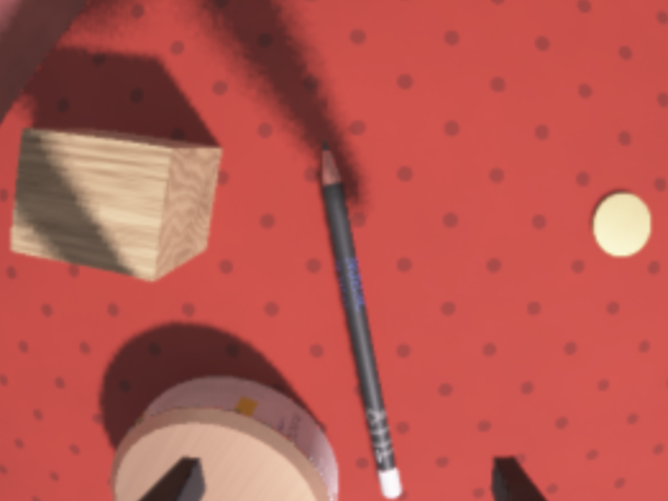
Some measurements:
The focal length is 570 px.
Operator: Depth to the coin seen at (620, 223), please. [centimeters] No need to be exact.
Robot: Around 19 cm.
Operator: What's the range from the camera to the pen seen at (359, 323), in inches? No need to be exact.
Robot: Its depth is about 8 in.
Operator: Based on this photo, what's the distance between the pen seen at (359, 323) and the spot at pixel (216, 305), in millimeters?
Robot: Just about 54 mm.
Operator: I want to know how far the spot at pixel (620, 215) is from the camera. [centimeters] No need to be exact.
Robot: 18 cm from the camera.
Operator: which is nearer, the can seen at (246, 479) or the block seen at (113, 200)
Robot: Pretty sure it's the block.
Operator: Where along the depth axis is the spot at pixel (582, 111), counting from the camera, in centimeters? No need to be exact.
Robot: Roughly 18 cm.
